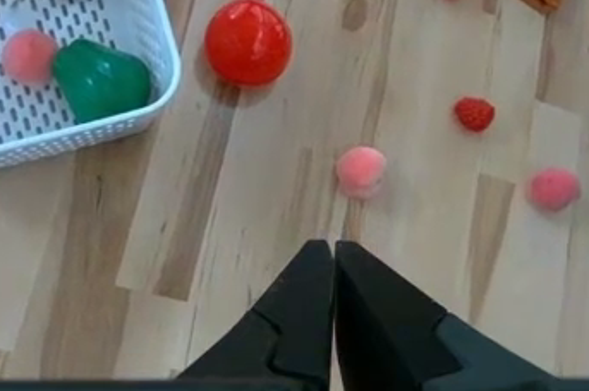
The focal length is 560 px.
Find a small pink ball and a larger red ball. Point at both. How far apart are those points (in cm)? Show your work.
Small pink ball: pixel (30, 54), depth ≈ 31.4 cm
Larger red ball: pixel (249, 45), depth ≈ 33.7 cm
Offset in the image plane ≈ 12.3 cm
Depth offset = 33.7 - 31.4 = 2.3 cm
Straight-line distance = sqrt(offset in the image plane^2 + depth offset^2) = sqrt(12.3^2 + 2.3^2) = 12.5 cm
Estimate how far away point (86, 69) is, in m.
0.308
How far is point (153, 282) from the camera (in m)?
0.337
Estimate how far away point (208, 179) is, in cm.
35.5
